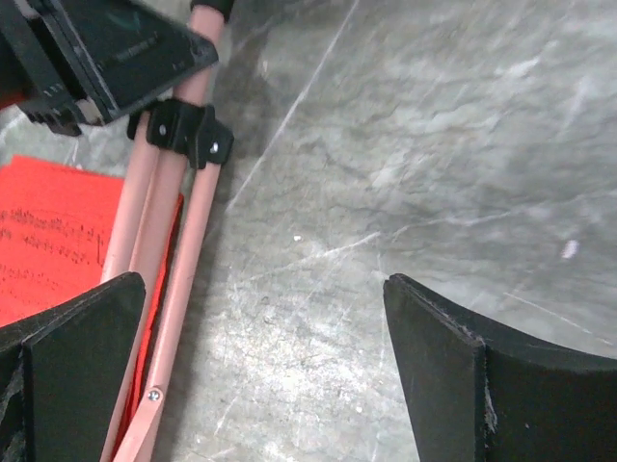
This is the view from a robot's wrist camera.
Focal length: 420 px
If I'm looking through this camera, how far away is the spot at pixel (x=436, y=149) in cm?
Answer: 21.0
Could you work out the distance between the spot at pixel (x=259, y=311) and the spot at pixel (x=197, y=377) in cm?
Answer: 6.4
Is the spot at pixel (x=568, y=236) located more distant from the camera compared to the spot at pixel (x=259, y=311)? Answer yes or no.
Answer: no
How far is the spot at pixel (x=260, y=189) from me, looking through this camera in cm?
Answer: 25.0
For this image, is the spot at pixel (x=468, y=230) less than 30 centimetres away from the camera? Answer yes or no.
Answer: yes
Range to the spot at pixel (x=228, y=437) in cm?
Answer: 24.9
